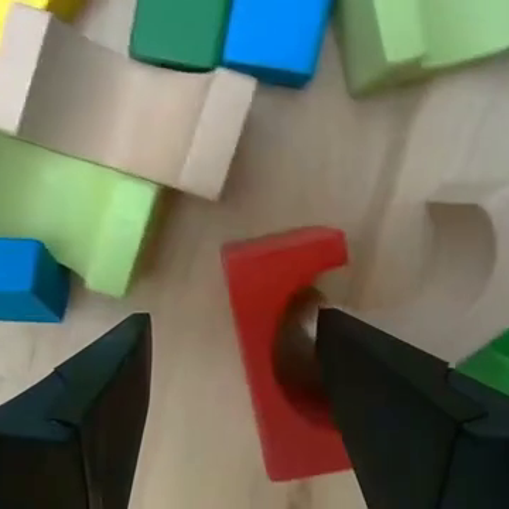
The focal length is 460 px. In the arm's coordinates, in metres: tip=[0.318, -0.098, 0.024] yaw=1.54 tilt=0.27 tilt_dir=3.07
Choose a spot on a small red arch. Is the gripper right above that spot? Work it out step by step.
Small red arch: at (286, 347)
Going straight down, the gripper lands at: (229, 338)
Gap right in the picture ≈ 0.015 m
Gap up in the picture ≈ -0.004 m
Picture right, in the arm's axes = (cos(yaw), sin(yaw)) = (cos(1.54), sin(1.54)) = (0.031, 1.000)
Picture up, in the arm's axes = (-sin(yaw), cos(yaw)) = (-1.000, 0.031)
Move = gap right × picture right + gap up × picture up = 0.015 × (0.031, 1.000) + (-0.004) × (-1.000, 0.031) = (0.004, 0.015) m
Goal = tip + move = (0.318, -0.098) + (0.004, 0.015) = (0.322, -0.083) m
Distance to move = √(0.004² + 0.015²) = 0.016 m
Lined up (within 0.02 m)? 0.016 < 0.02, so yes
